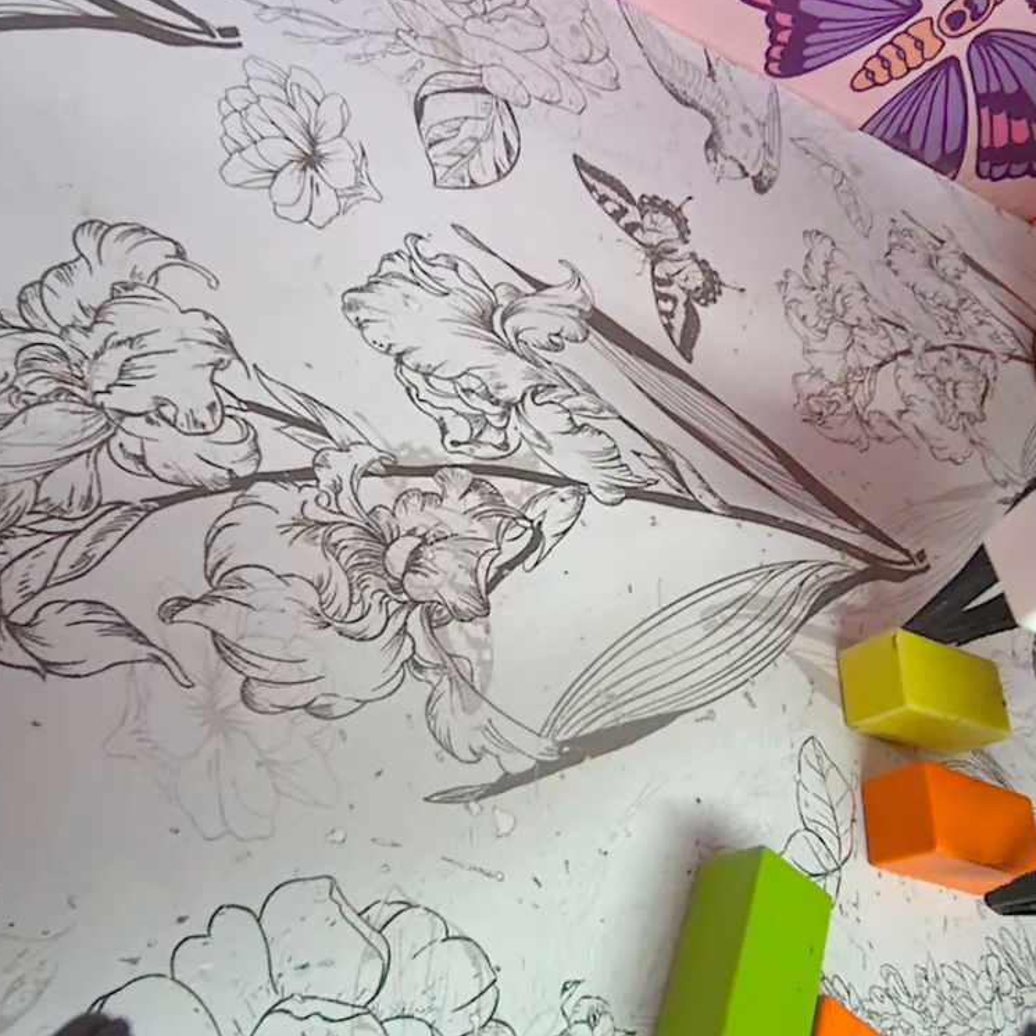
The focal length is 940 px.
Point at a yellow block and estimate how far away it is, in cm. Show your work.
Pixel: (925, 695)
Edges: (841, 671), (1009, 715)
Size in pixels = sqrt((1009 - 841)^2 + (715 - 671)^2) = 174 px
Physical size ≈ 6.8 cm
Depth = focal length * physical size / size in pixels = 940 * 6.8 / 174 = 36.7 cm
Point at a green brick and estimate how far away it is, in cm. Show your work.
Pixel: (740, 1007)
Edges: (672, 974), (817, 1000)
Size in pixels = sqrt((817 - 672)^2 + (1000 - 974)^2) = 147 px
Physical size ≈ 4.0 cm
Depth = focal length * physical size / size in pixels = 940 * 4.0 / 147 = 25.6 cm
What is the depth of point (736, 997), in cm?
24.5
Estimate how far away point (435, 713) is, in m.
0.263
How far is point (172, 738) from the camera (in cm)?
22.2
